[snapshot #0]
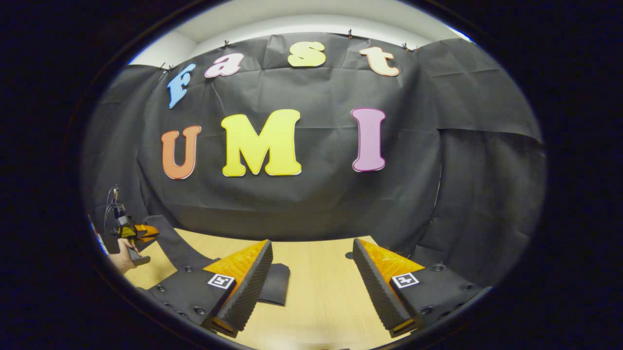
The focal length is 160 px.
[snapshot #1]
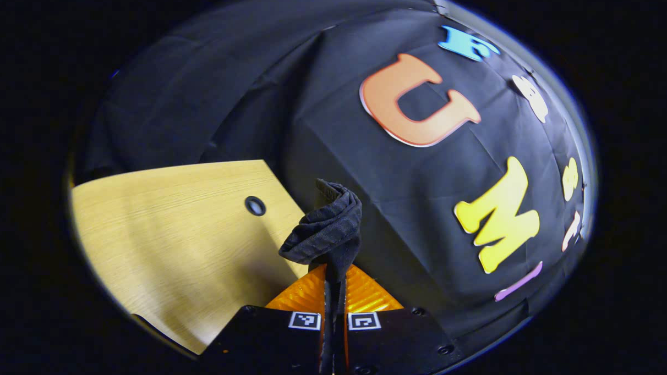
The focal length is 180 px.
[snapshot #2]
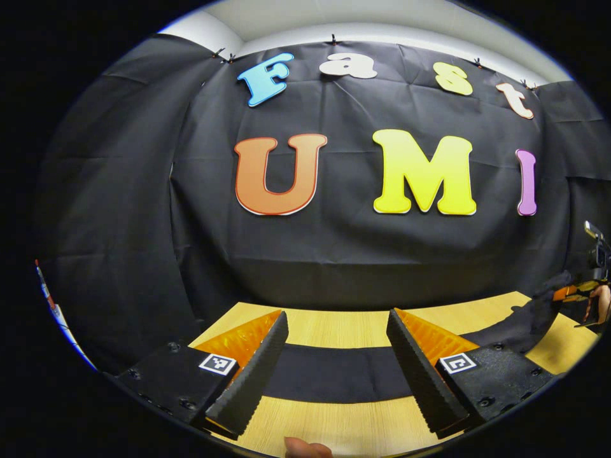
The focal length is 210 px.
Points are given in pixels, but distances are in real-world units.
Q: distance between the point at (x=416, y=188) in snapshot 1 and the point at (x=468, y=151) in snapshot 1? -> approx 17.9 cm
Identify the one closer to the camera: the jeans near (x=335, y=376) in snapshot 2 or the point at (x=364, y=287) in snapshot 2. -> The jeans near (x=335, y=376) in snapshot 2 is in front.
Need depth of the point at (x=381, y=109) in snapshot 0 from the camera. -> 67.5 cm or so.
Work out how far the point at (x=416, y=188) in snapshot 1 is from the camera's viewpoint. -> About 38.3 cm.
